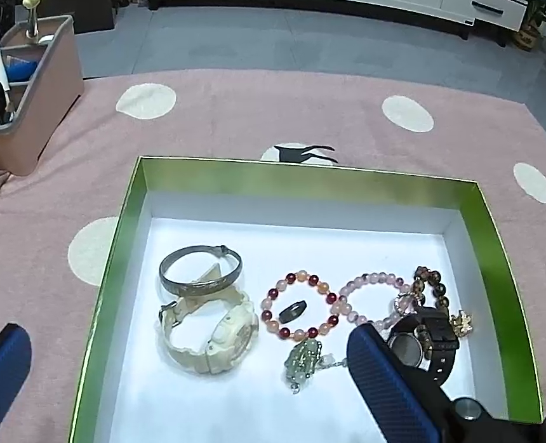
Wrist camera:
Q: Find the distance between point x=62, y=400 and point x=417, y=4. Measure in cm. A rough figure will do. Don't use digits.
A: Two hundred four centimetres
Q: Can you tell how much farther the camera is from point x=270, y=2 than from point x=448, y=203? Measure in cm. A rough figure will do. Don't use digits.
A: One hundred thirty-one centimetres
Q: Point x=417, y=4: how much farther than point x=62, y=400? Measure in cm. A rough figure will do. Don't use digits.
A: One hundred forty-one centimetres
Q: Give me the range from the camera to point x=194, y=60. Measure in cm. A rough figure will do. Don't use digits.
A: One hundred thirty-one centimetres
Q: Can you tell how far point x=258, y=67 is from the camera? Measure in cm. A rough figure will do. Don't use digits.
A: One hundred thirty-two centimetres
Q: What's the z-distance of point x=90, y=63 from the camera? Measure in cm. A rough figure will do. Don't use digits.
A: One hundred twenty-five centimetres
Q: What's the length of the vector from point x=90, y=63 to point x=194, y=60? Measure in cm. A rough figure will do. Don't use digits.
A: Thirty-nine centimetres
